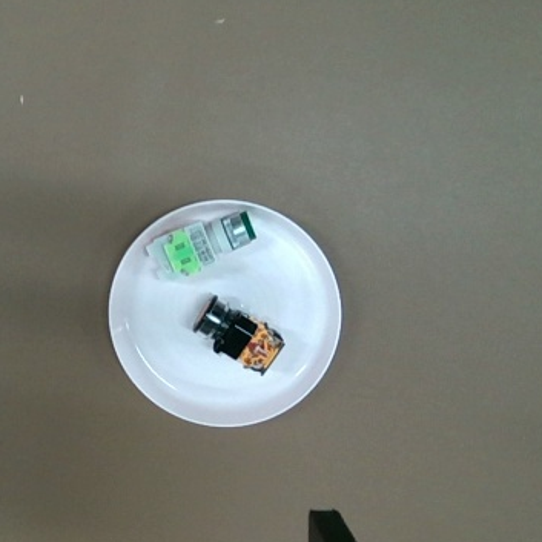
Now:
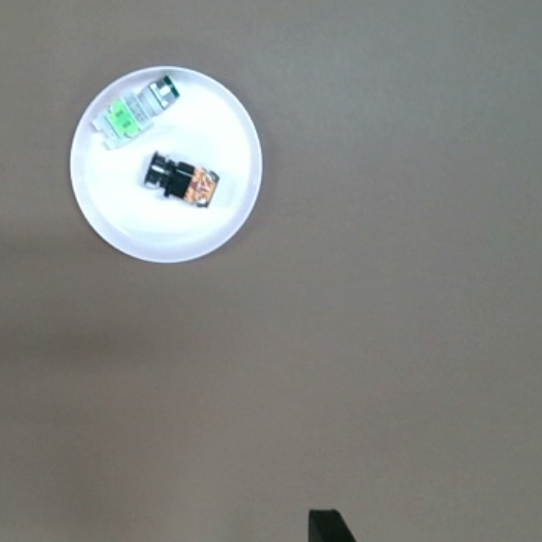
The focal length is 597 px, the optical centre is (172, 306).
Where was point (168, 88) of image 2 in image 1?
[243, 227]
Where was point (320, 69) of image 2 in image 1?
[433, 239]
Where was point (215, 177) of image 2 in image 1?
[279, 341]
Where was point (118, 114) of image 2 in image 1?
[179, 247]
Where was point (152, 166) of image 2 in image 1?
[208, 314]
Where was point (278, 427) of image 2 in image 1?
out of view
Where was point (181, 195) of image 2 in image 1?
[235, 356]
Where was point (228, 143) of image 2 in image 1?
[302, 302]
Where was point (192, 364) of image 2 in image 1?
[207, 540]
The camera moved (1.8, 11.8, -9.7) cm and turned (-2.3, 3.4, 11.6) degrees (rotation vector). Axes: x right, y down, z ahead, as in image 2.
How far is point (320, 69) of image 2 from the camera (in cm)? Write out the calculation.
Match in image 1: (433, 239)
Lens distortion: small
Without the rotation = (433, 239) rotated by (2.3, -3.4, -11.6) degrees = (373, 170)
Parallax in y = 170 - 69 = 101 px
Pixels from centre = 170 - 306 = -136 px
Depth = (focal length * move down - pixels from centre * move ahead) / parallax = (597 * 11.8 - (-136) * (-9.7)) / 101 = (7044.6 - 1319.2) / 101 = 5725.4 / 101 = 56.7 cm
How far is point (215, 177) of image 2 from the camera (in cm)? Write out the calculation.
Match in image 1: (279, 341)
Lens distortion: small
Without the rotation = (279, 341) rotated by (2.3, -3.4, -11.6) degrees = (245, 298)
Parallax in y = 298 - 177 = 121 px
Pixels from centre = 298 - 306 = -8 px
Depth = (focal length * move down - pixels from centre * move ahead) / parallax = (597 * 11.8 - (-8) * (-9.7)) / 121 = (7044.6 - 77.6) / 121 = 6967 / 121 = 57.6 cm
